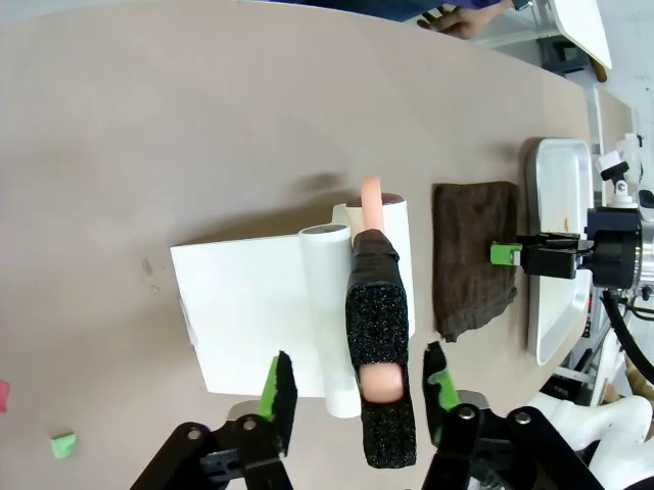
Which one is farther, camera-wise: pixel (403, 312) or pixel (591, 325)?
pixel (591, 325)
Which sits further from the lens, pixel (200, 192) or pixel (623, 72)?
pixel (623, 72)
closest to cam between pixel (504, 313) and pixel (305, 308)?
pixel (305, 308)
